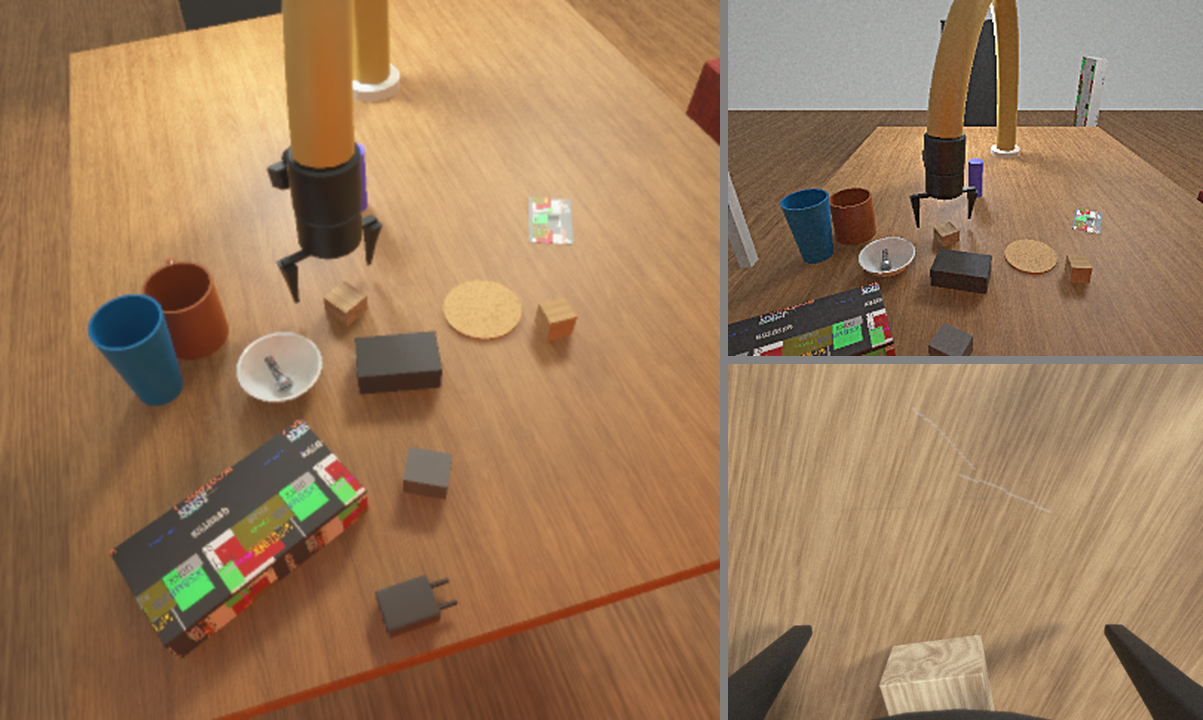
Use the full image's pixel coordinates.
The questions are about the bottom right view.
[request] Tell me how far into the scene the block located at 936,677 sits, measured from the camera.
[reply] 4.5 inches.
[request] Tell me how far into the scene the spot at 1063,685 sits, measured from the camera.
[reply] 5.6 inches.
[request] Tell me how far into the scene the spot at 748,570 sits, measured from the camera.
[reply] 5.0 inches.
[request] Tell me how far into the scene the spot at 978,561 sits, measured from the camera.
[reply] 4.9 inches.
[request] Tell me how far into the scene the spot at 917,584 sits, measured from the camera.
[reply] 5.1 inches.
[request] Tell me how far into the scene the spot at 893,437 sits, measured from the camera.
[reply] 4.4 inches.
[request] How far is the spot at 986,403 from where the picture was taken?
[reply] 4.3 inches.
